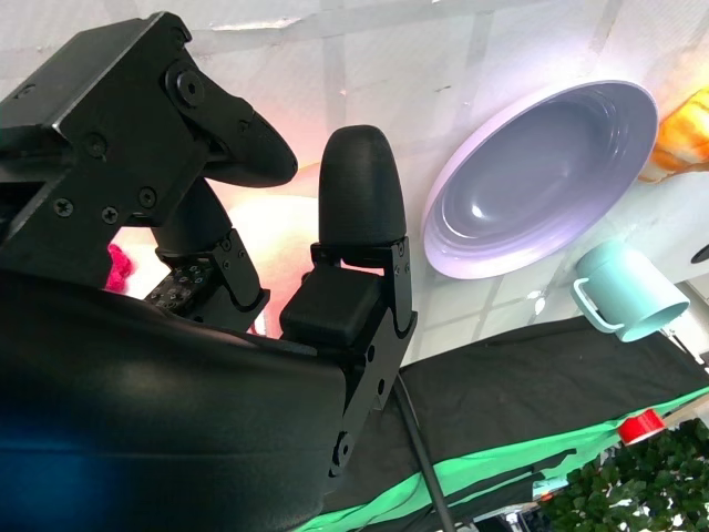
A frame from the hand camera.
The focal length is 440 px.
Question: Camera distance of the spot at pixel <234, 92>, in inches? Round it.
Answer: 9 in

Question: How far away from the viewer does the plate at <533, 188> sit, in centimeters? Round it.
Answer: 37 cm

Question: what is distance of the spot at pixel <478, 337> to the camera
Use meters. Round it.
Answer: 0.61 m

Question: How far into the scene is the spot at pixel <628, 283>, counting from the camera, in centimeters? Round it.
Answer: 47 cm

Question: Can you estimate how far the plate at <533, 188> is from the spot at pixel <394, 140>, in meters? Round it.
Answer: 0.15 m

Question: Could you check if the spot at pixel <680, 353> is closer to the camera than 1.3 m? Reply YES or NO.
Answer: YES

